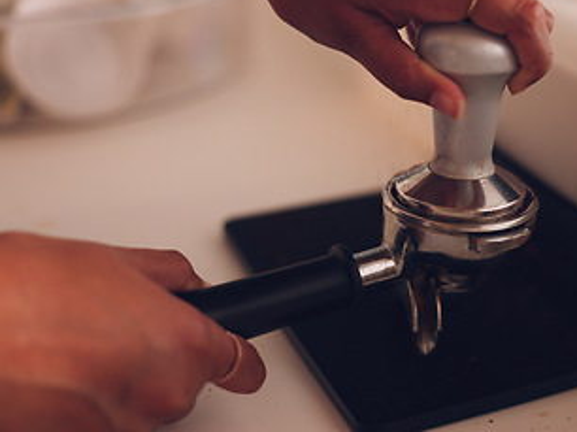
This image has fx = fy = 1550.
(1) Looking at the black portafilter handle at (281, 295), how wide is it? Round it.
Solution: 1 inch
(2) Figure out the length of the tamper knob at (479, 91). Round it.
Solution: 3 inches
